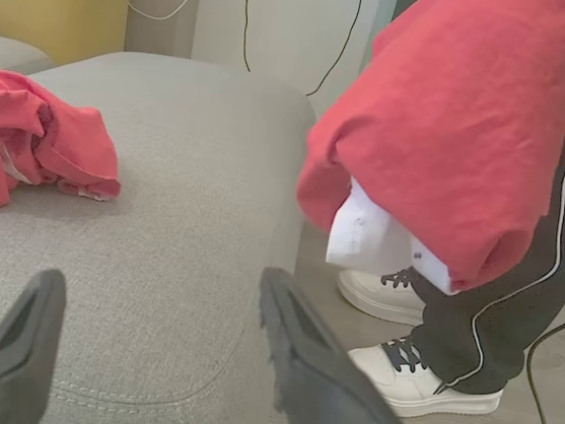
Say how far the surface at (373, 319) is from the surface at (95, 81). In inches, please.
28.0
What distance is the surface at (189, 355) from the camera at in inches?
13.1
Which of the surface at (553, 244) and the surface at (89, 28) is the camera farther from?
surface at (89, 28)
How far is the surface at (267, 223) to the surface at (343, 75) in inches?
49.1
